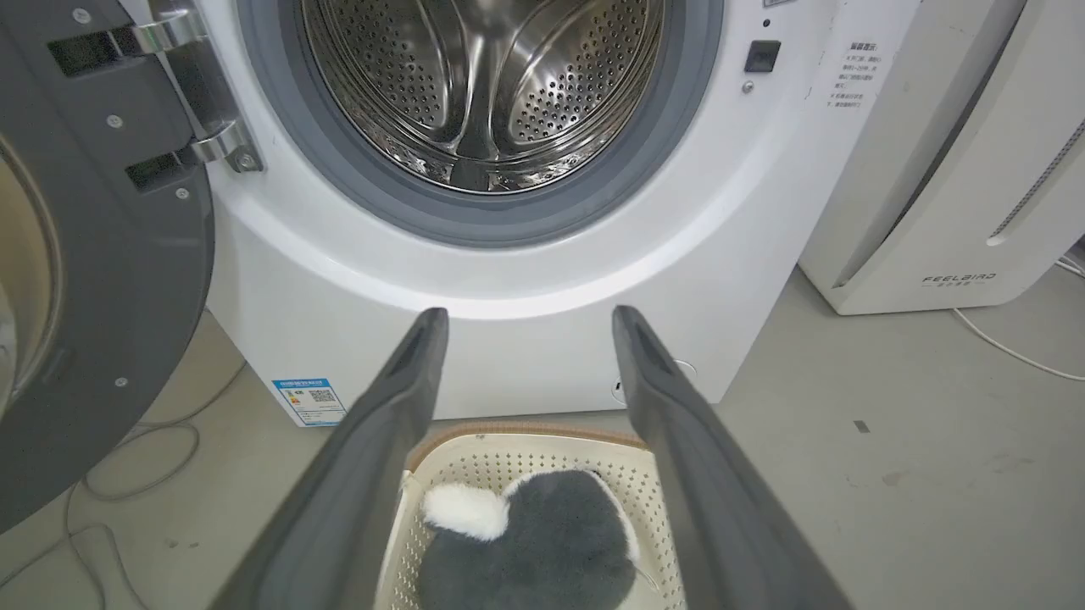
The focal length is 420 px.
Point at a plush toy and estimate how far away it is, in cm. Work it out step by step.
Position in the image: (534, 551)
Edges: (431, 538), (637, 538)
Span in the image = 637 - 431 = 206 px
Physical span ≈ 20.2 cm
Depth = focal length * physical span / span in the image = 420 * 20.2 / 206 = 41.2 cm
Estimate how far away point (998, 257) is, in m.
0.65
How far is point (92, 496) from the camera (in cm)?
54.0
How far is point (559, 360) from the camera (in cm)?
50.7
